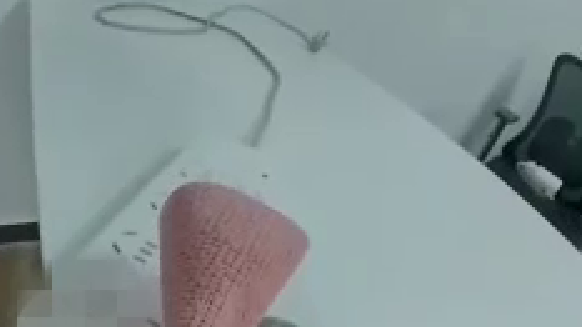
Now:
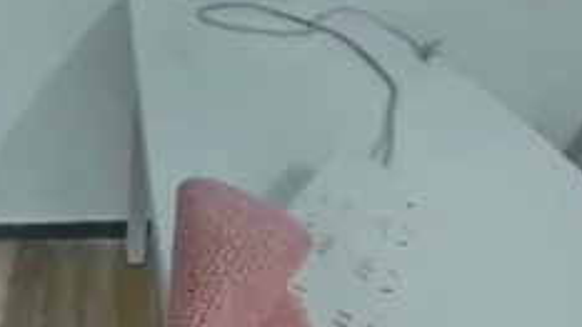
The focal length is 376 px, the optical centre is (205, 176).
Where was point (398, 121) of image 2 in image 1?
[275, 107]
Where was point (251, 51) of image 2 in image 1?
[142, 49]
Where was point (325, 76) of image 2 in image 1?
[211, 70]
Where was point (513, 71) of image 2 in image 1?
[406, 60]
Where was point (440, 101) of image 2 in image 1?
[321, 88]
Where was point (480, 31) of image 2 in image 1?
[373, 24]
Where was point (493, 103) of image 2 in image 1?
[374, 89]
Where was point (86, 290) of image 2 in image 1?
[6, 294]
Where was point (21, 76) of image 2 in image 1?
out of view
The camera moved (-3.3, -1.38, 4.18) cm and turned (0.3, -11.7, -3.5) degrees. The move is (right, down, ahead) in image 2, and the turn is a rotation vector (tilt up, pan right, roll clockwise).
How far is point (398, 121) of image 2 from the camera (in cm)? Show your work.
In image 1: (275, 107)
Lens distortion: too large to triangulate
Estimated depth ≈ 40.9 cm
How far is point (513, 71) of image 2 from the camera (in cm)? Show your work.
In image 1: (406, 60)
Lens distortion: too large to triangulate
Estimated depth ≈ 105.9 cm
